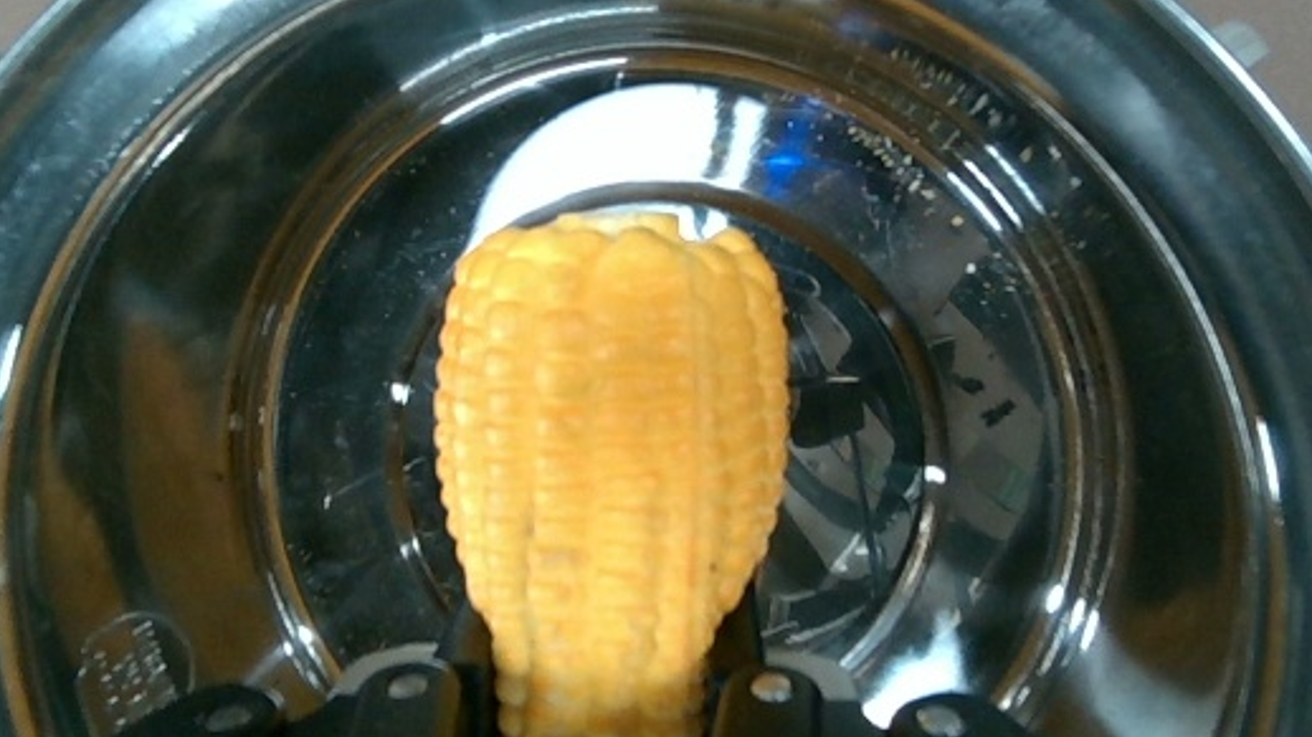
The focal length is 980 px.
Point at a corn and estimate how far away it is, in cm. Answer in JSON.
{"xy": [614, 403], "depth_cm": 12.3}
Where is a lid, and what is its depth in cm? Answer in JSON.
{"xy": [1115, 487], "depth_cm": 18.1}
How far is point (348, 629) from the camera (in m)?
0.220
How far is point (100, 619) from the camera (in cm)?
18.1
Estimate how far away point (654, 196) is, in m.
0.210
